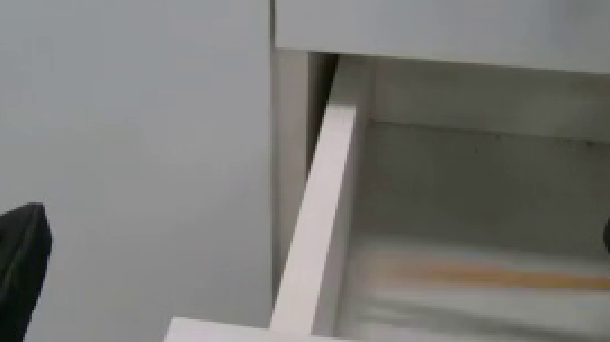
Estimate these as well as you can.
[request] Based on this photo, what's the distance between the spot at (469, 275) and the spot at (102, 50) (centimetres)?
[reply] ~28.1 centimetres.
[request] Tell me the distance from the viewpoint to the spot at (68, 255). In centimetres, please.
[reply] ~52.2 centimetres.
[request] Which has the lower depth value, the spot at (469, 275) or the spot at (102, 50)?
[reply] The spot at (102, 50).
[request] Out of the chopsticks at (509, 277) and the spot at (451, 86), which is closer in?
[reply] The chopsticks at (509, 277).
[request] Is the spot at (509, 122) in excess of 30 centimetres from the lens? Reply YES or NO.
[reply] YES.
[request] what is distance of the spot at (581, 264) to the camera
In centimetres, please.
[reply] ~52.4 centimetres.
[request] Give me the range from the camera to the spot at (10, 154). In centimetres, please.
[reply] ~48.0 centimetres.
